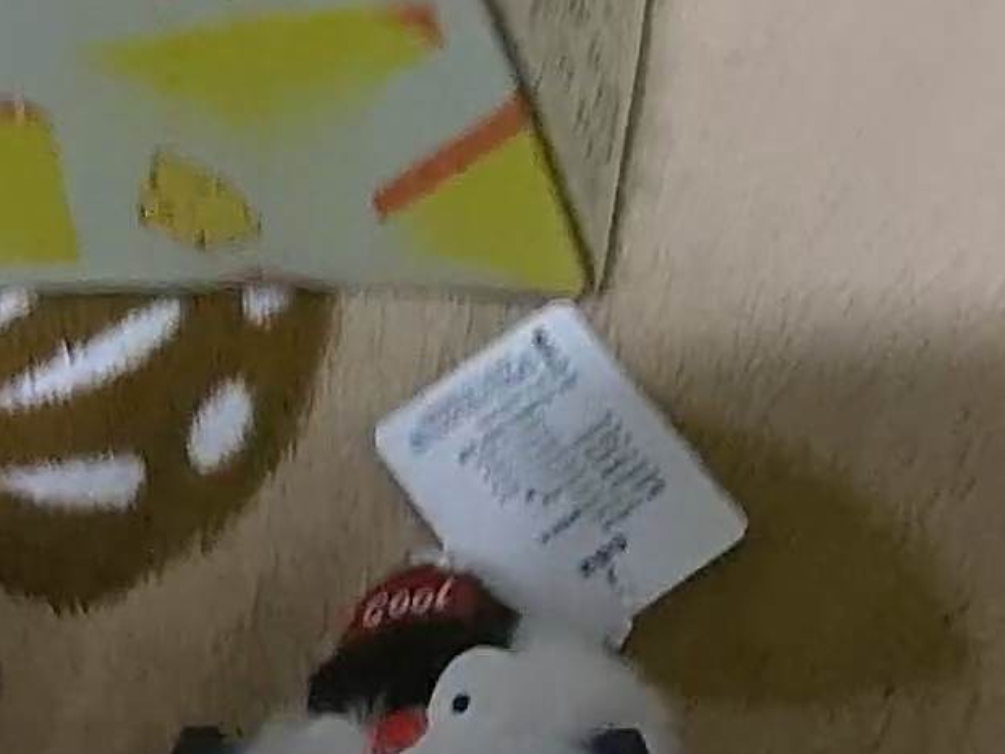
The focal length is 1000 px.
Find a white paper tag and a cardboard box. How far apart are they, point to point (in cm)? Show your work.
White paper tag: pixel (542, 468), depth ≈ 15.8 cm
Cardboard box: pixel (300, 0), depth ≈ 10.9 cm
Difference across the image ≈ 6.5 cm
Depth difference = 15.8 − 10.9 = 4.9 cm
Distance = √(difference across the image² + depth difference²) = √(6.5² + 4.9²) = 8.1 cm
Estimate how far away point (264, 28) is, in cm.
11.5
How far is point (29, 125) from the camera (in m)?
0.145
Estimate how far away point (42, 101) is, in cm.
13.8
